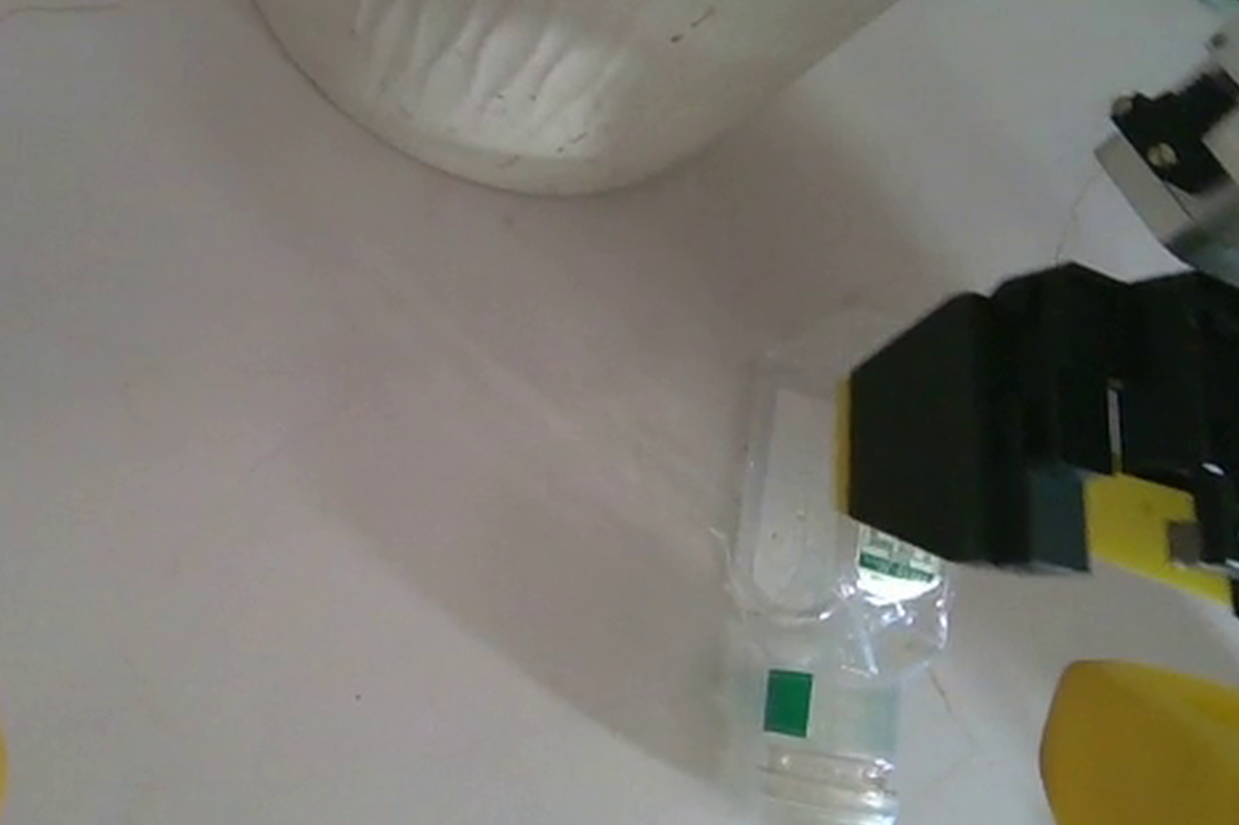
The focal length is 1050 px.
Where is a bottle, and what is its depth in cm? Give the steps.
Location: (845, 606)
Endpoints: (732, 593), (944, 627)
Apparent size = √((944 − 732)² + (627 − 593)²) = 215 px
Real size ≈ 6.7 cm
Distance = focal length × real size ÷ apparent size = 1050 × 6.7 ÷ 215 = 32.7 cm
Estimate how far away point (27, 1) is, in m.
0.338
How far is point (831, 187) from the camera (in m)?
0.424
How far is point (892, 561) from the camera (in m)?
0.309
